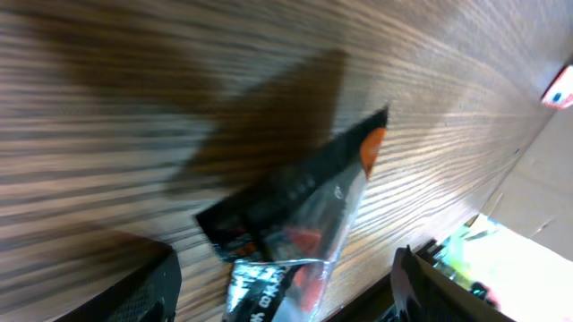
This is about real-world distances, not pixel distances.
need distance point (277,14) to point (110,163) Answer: 2.1 inches.
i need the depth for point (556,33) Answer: 10.5 inches.
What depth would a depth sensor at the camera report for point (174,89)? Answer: 2.6 inches.
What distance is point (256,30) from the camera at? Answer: 2.8 inches.
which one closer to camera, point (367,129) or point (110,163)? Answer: Point (110,163).
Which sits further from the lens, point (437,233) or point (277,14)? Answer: Point (437,233).
